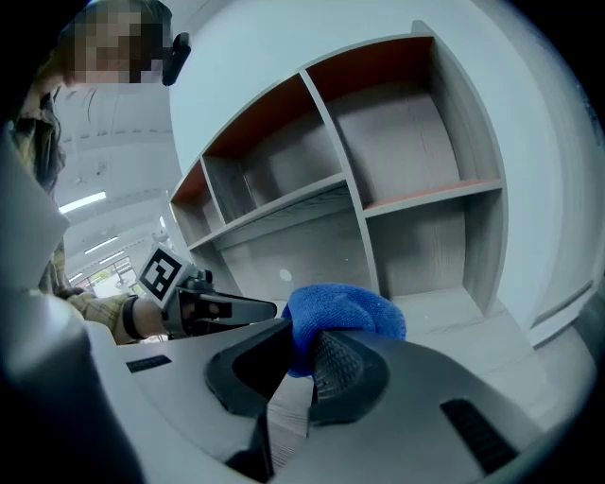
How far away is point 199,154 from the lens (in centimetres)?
29.7

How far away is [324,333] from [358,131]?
37.8 centimetres

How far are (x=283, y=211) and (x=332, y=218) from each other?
0.137 m

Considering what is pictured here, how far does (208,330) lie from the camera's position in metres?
0.154

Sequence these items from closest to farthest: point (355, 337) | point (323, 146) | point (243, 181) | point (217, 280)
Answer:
point (355, 337), point (323, 146), point (243, 181), point (217, 280)

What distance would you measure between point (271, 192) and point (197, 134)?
48.3 cm

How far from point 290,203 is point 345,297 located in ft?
0.783

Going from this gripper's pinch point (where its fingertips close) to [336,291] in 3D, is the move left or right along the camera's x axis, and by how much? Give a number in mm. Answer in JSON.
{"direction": "right", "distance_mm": 30}

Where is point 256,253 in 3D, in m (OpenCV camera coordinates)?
(-0.173, 0.036, 0.522)

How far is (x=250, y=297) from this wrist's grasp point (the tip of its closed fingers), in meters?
0.633

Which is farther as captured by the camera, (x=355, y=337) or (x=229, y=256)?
(x=229, y=256)

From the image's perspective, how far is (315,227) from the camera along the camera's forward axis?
0.388 meters

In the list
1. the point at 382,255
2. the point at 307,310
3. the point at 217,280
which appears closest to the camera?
the point at 307,310

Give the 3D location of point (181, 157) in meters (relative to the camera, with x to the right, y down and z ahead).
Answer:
(-0.616, -0.440, 0.525)

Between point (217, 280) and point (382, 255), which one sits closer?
point (382, 255)

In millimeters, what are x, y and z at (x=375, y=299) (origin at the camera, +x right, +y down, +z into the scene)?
(52, 39, 92)

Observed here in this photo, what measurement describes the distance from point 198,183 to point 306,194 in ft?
1.492

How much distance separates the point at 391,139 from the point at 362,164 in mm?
89

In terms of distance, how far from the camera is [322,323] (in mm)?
83

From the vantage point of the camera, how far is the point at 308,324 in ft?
0.277

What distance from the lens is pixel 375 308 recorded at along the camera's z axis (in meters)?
0.089

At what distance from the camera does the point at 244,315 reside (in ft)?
0.526

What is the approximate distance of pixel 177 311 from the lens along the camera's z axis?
12.1 cm

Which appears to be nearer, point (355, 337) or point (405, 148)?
point (355, 337)

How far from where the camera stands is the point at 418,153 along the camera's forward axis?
229mm

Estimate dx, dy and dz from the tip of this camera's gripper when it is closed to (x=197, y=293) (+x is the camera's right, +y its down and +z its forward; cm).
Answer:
(-11.9, 0.6, 3.7)

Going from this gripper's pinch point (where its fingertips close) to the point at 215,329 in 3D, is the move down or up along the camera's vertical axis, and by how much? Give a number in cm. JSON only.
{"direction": "down", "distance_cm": 6.4}
